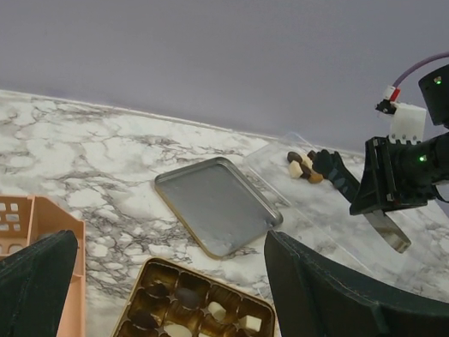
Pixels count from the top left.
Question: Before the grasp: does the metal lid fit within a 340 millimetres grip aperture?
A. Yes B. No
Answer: A.

